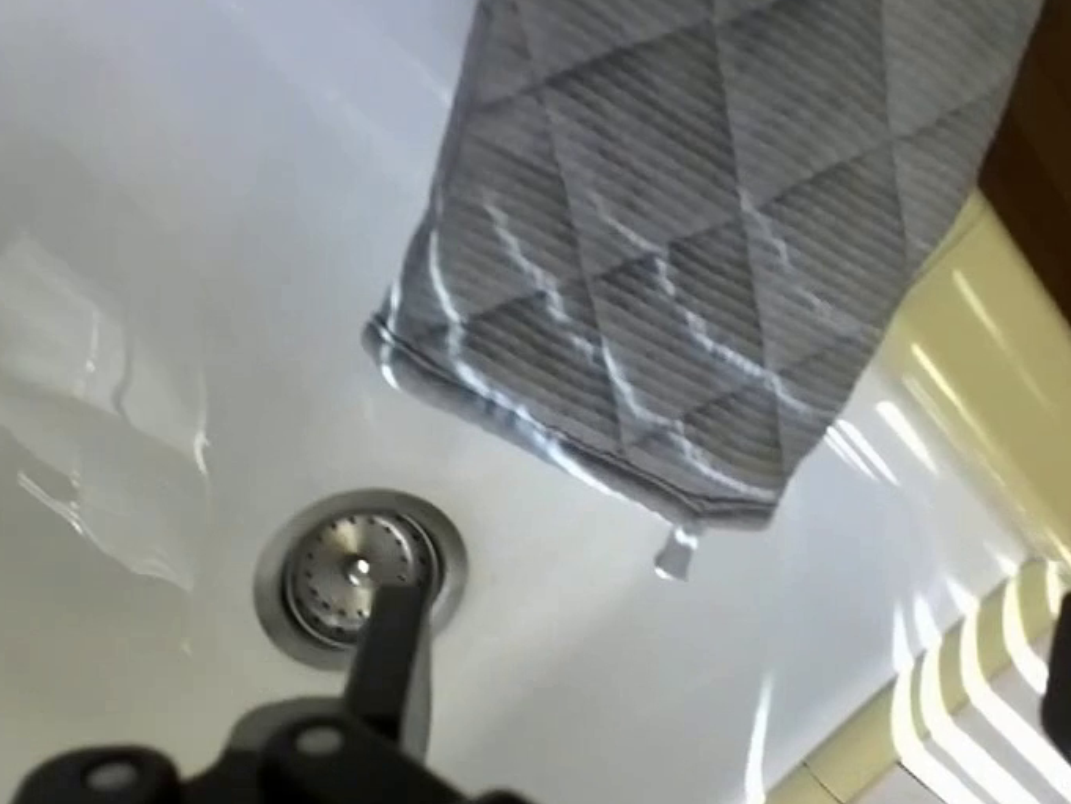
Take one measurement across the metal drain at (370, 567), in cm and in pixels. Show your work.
True span ≈ 11.0 cm
Edges: (258, 613), (457, 533)
Span in the image = √((457 − 258)² + (613 − 533)²) = 214 px
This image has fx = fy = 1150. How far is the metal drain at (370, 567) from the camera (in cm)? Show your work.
Depth = focal length × true span ÷ span in the image = 1150 × 11.0 ÷ 214 = 59.1 cm
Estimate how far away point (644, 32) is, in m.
0.282
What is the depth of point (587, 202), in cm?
29.3
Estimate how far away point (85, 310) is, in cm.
49.6
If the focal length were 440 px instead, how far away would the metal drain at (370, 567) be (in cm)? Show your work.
Depth = focal length × true span ÷ span in the image = 440 × 11.0 ÷ 214 = 22.6 cm
